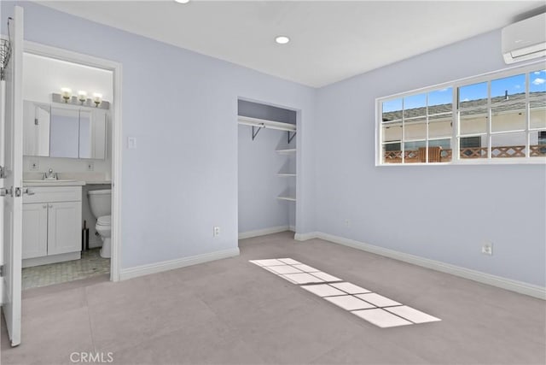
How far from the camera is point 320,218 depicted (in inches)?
182

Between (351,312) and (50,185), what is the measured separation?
355 centimetres

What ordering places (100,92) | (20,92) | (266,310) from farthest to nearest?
(100,92) → (266,310) → (20,92)

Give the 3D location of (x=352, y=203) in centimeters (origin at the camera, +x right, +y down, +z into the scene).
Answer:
(120, 31, 412)

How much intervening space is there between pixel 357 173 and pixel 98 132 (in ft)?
12.9

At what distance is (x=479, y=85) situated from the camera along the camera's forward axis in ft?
9.59

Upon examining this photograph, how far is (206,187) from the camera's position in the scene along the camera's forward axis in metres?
3.38

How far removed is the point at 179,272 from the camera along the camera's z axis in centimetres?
301

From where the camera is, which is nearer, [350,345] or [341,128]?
[350,345]

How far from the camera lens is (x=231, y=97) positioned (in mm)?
3570

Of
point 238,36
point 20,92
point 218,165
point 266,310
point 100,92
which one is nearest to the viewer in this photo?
point 20,92

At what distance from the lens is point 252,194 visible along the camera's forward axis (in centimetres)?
479

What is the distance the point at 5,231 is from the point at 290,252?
9.64 feet

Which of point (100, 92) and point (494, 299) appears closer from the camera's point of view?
point (494, 299)

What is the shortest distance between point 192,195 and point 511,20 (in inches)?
144

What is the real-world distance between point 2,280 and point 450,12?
4.38 m

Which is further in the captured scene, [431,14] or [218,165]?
[218,165]

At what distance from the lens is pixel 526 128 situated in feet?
8.63

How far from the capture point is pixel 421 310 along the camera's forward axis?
220cm

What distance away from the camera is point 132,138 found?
2.83 metres

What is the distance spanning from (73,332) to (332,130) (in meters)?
3.90

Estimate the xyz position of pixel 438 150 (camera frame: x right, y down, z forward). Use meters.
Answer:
(1.98, -0.39, 3.28)

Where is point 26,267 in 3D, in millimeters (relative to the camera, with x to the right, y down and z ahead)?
(-2855, 976, 3158)
